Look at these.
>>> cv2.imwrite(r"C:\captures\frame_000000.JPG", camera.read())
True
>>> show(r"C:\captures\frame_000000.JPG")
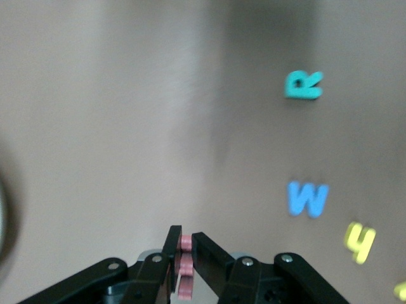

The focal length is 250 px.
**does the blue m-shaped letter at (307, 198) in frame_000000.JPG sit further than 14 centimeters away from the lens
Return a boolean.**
true

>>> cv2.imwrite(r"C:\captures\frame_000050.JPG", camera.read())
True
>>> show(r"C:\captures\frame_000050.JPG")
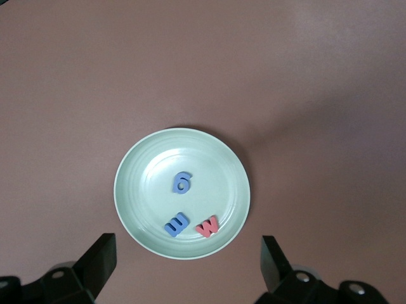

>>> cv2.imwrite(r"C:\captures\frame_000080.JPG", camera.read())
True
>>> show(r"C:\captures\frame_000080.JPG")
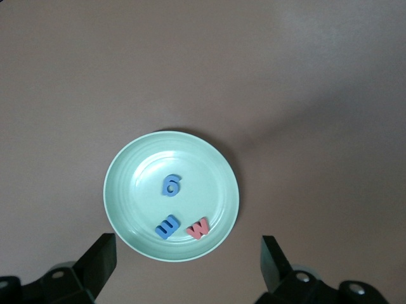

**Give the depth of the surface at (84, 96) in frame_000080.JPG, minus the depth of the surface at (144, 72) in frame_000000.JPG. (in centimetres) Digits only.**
11.3

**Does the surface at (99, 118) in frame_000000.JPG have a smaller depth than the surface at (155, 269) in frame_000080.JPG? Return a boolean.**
true

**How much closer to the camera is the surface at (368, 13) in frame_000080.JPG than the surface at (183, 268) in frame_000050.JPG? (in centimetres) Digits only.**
7.8

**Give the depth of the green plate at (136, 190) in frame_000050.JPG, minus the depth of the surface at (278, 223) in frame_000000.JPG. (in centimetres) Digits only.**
13.2

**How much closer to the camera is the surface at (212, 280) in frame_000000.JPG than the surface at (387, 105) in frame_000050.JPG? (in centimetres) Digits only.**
24.7

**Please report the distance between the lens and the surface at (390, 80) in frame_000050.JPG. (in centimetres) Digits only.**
33.7

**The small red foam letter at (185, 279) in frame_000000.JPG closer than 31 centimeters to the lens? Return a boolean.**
true

